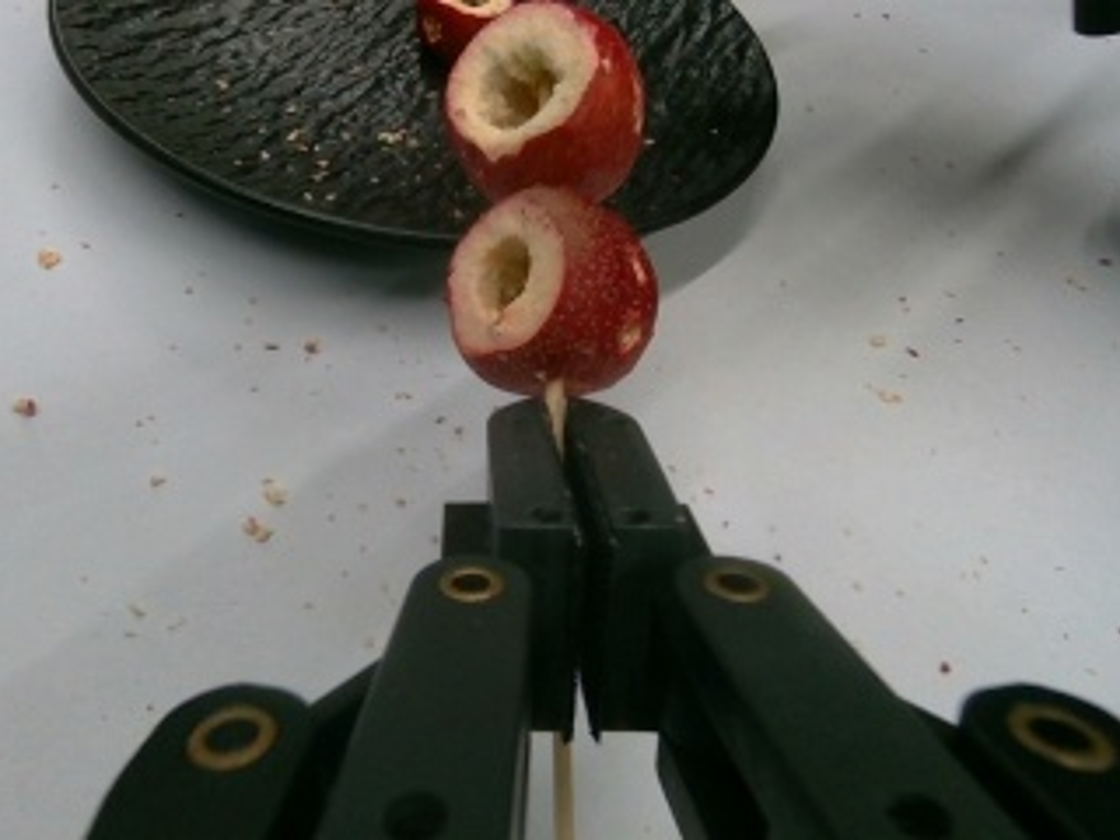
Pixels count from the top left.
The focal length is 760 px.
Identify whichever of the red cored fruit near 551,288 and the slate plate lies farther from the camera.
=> The slate plate
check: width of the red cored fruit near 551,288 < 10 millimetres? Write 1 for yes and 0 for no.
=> 0
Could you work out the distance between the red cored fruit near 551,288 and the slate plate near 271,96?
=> Around 151 millimetres
